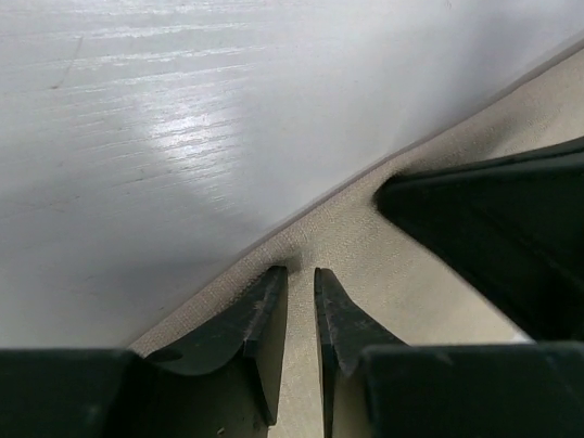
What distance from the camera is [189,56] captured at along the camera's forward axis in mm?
101

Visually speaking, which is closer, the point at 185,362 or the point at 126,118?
the point at 185,362

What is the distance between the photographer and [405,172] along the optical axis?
16.7 centimetres

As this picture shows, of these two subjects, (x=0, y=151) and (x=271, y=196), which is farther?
(x=271, y=196)

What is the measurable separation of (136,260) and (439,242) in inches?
4.03

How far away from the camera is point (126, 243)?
0.111 metres

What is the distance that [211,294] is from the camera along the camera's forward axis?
13.5 centimetres

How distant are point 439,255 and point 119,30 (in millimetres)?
122

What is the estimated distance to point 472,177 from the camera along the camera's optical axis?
140 mm

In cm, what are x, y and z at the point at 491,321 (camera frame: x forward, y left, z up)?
(31.1, -15.1, -7.8)

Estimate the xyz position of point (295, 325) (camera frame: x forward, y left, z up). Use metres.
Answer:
(0.168, -0.002, -0.042)

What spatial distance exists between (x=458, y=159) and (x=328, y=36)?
0.093 metres

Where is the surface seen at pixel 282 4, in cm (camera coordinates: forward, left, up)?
(10.9, 0.2, 5.5)

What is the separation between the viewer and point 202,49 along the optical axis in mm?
102

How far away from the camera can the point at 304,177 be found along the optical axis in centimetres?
13.8

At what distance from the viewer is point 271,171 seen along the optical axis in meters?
0.129

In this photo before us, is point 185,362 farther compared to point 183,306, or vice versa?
point 183,306

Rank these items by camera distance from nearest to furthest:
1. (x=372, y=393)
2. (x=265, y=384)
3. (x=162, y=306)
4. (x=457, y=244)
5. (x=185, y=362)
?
1. (x=372, y=393)
2. (x=185, y=362)
3. (x=265, y=384)
4. (x=162, y=306)
5. (x=457, y=244)

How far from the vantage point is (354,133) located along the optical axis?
143mm

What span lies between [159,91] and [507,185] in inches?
4.23

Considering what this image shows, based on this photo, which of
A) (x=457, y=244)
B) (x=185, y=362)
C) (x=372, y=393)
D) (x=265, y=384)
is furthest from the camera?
(x=457, y=244)

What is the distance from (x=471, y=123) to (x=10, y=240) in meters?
0.170

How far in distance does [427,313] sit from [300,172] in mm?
145
